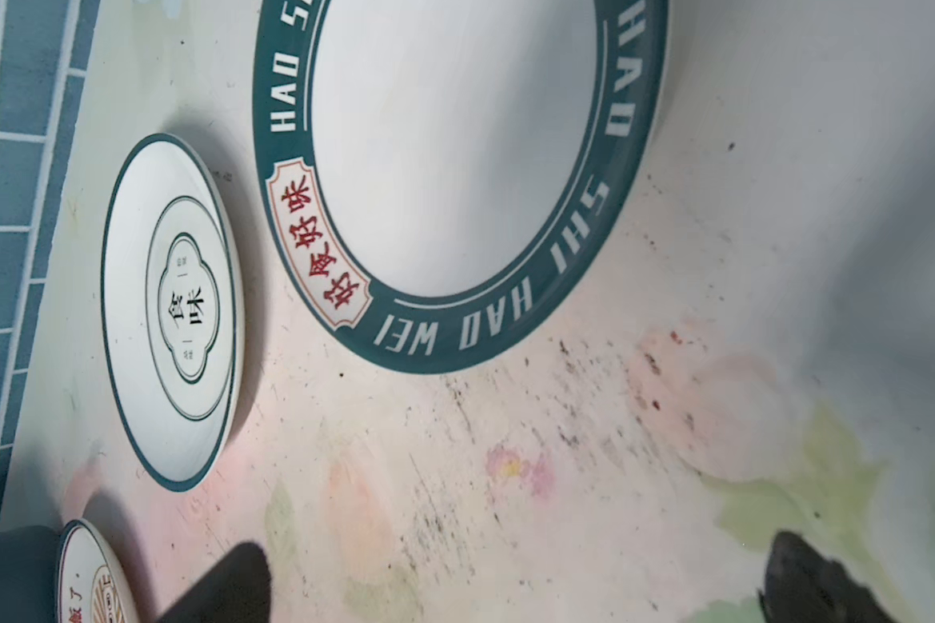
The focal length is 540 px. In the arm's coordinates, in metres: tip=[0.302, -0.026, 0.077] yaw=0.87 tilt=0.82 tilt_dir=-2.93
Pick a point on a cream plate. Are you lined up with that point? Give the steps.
Cream plate: at (172, 305)
Going straight down, the gripper lands at: (661, 455)
Gap right in the picture ≈ -0.296 m
Gap up in the picture ≈ 0.021 m
Picture right, in the arm's axes = (cos(yaw), sin(yaw)) = (cos(0.87), sin(0.87)) = (0.645, 0.764)
Picture up, in the arm's axes = (-sin(yaw), cos(yaw)) = (-0.764, 0.645)
Move = gap right * picture right + gap up * picture up = -0.296 * (0.645, 0.764) + 0.021 * (-0.764, 0.645) = (-0.207, -0.213) m
Target = tip + move = (0.302, -0.026) + (-0.207, -0.213) = (0.095, -0.239) m
Distance to move = sqrt((-0.207)^2 + (-0.213)^2) = 0.297 m
Lined up (within 0.02 m)? 0.297 >= 0.02, so no
